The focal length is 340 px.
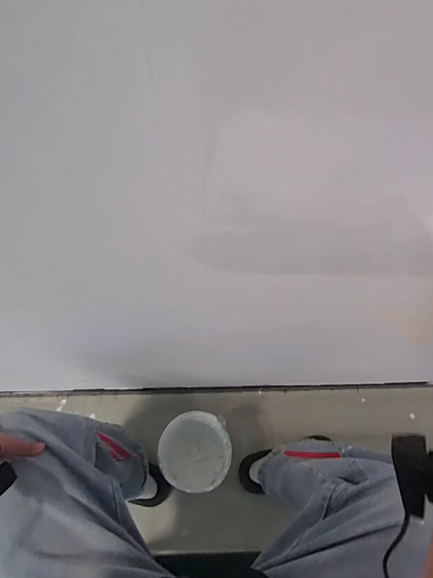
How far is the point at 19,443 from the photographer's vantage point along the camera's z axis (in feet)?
1.65

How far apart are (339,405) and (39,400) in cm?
86.3

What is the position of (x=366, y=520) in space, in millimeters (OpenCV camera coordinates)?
(217, 334, 494)

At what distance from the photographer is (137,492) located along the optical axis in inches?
29.99

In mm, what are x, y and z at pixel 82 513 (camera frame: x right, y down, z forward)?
(-193, 324, 494)

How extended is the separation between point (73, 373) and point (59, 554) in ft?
1.64

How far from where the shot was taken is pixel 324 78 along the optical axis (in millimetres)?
246

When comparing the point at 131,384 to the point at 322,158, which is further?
the point at 131,384

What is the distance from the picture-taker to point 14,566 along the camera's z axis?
0.44 metres

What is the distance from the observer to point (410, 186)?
0.29 metres

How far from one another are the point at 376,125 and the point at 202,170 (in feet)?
0.46

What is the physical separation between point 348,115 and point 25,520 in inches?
23.81

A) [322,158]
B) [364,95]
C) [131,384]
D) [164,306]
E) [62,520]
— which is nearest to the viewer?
[364,95]

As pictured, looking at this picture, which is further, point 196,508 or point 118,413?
point 118,413

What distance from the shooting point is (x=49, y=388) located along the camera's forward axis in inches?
38.78

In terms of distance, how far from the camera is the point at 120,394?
972mm

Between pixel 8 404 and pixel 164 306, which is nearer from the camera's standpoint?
pixel 164 306

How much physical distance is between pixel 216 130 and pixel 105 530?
54.4 centimetres

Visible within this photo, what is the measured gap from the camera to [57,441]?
0.54 meters

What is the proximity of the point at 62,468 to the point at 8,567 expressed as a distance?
0.12 metres

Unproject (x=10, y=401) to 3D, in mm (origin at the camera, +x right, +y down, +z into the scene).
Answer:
(-562, 308, 936)

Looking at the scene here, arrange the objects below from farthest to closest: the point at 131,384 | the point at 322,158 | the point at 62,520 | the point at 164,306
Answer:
1. the point at 131,384
2. the point at 164,306
3. the point at 62,520
4. the point at 322,158

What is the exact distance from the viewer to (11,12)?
380 mm
